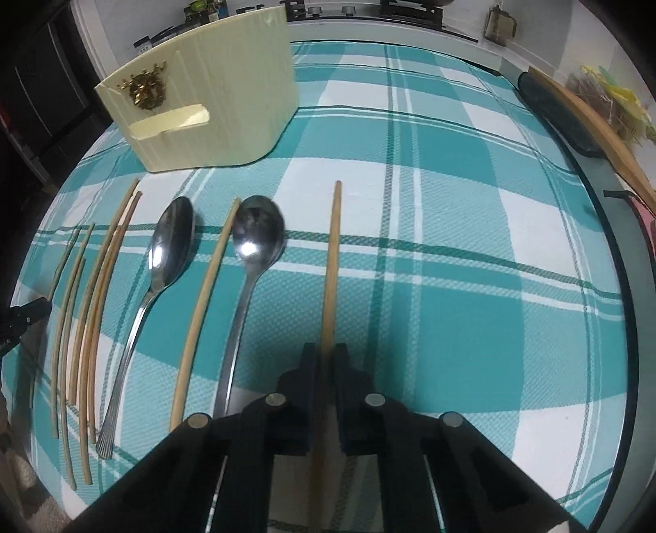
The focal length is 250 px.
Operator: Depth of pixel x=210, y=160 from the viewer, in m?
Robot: 0.184 m.
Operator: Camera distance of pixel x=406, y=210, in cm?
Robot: 15.8 cm, roughly.
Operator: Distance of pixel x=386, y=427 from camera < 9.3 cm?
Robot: Yep.
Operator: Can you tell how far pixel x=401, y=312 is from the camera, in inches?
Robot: Around 5.2 in.
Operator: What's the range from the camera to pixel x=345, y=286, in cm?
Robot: About 14.0 cm from the camera.
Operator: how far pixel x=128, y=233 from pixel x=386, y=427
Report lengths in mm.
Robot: Just about 237 mm.
